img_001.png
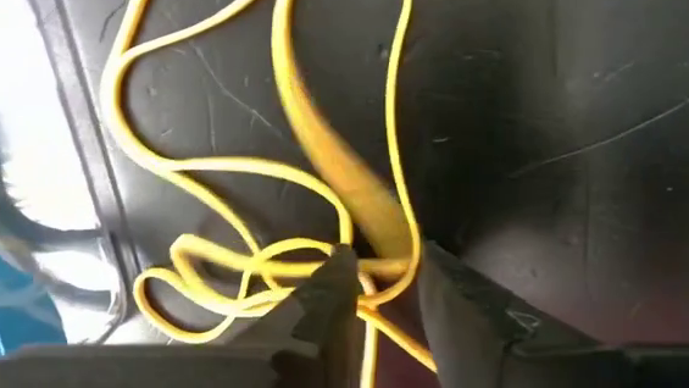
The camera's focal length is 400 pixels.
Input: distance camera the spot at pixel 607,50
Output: 7.1 cm
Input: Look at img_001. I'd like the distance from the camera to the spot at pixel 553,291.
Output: 9.3 cm
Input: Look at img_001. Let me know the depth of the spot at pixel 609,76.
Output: 7.3 cm
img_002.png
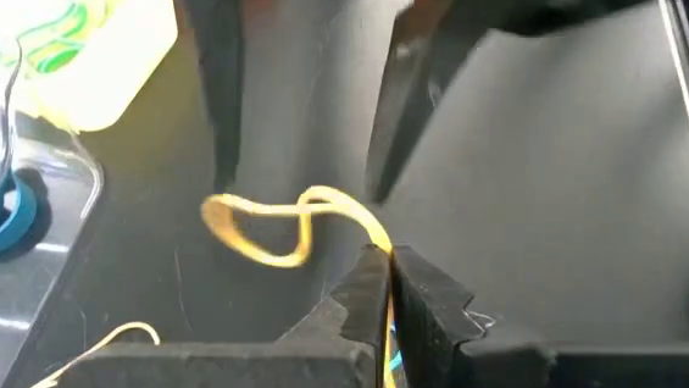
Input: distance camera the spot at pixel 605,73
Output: 34.0 cm
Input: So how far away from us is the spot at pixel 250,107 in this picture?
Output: 28.7 cm
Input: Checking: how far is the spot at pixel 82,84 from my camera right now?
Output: 22.9 cm
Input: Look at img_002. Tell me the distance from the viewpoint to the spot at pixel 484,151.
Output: 29.2 cm
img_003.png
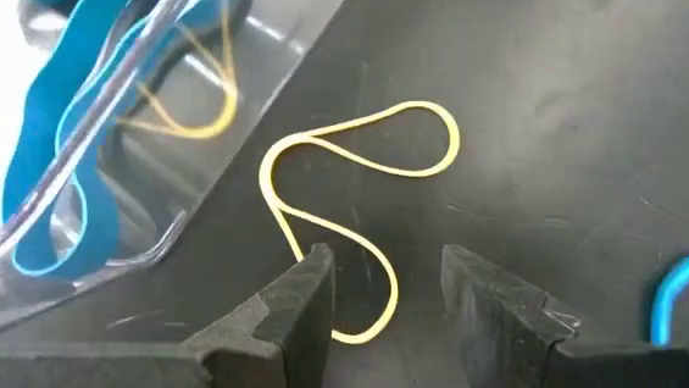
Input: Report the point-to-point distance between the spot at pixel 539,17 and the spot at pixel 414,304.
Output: 11.6 cm
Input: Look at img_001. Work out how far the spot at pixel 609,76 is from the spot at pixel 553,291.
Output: 5.0 cm
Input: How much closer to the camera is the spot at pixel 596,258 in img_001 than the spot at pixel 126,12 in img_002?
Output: 15.1 cm
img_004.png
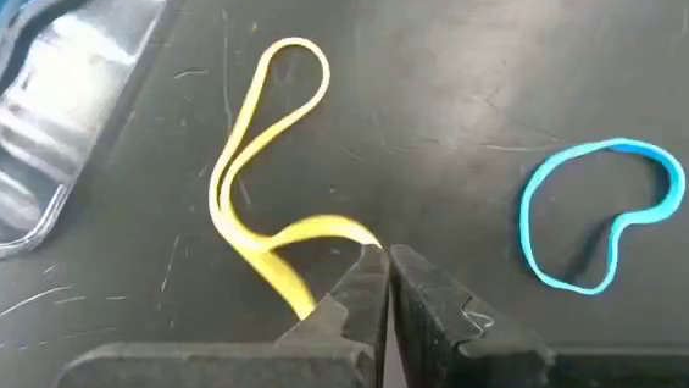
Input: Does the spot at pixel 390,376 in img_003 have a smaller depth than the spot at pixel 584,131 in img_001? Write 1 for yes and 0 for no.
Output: 0
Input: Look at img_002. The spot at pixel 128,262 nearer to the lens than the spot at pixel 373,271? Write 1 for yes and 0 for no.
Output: 0
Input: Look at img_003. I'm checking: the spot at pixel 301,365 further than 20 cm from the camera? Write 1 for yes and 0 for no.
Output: 0
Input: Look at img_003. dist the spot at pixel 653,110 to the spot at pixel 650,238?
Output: 4.5 cm
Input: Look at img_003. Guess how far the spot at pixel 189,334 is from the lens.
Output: 16.1 cm
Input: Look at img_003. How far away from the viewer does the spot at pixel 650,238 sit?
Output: 13.5 cm
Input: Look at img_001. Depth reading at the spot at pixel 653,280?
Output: 8.6 cm
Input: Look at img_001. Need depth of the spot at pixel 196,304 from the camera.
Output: 12.0 cm
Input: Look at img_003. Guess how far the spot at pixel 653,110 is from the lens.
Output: 13.6 cm
